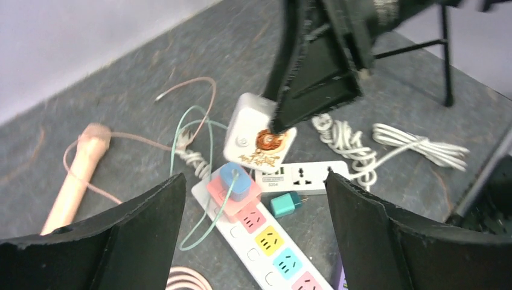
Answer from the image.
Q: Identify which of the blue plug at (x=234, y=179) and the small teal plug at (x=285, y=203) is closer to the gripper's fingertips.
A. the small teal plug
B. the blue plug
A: B
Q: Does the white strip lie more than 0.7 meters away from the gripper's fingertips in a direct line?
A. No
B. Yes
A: A
